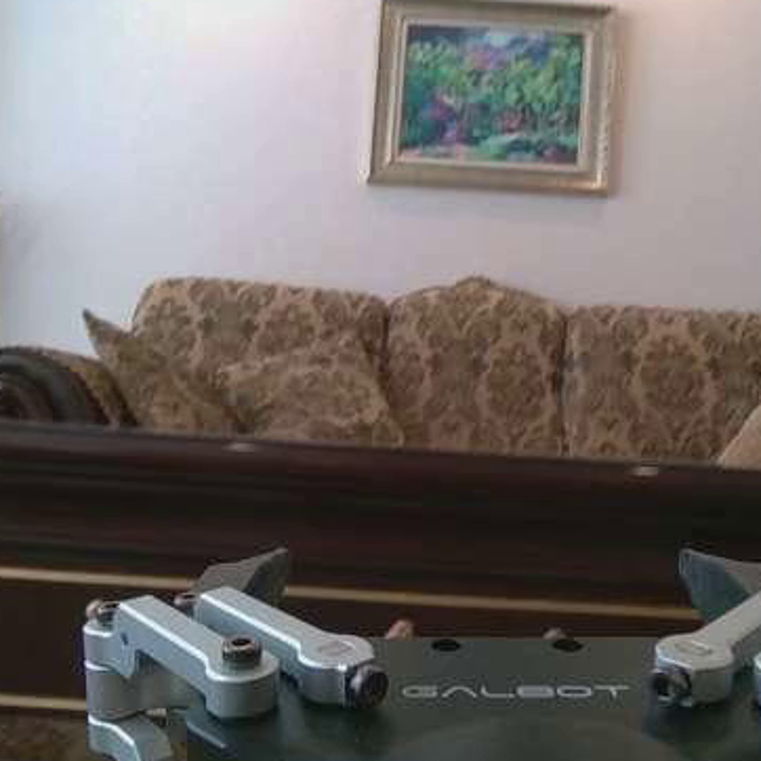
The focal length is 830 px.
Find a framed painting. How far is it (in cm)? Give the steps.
Position in the image: (490, 93)
Edge pixels: (375, 88), (612, 100)
Size in the image = sqrt((612 - 375)^2 + (100 - 88)^2) = 237 px
Actual size ≈ 81.3 cm
Depth = focal length * actual size / size in the image = 830 * 81.3 / 237 = 284.7 cm
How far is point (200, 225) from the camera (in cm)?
280.3
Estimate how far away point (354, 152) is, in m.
2.81
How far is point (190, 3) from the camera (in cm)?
286.8
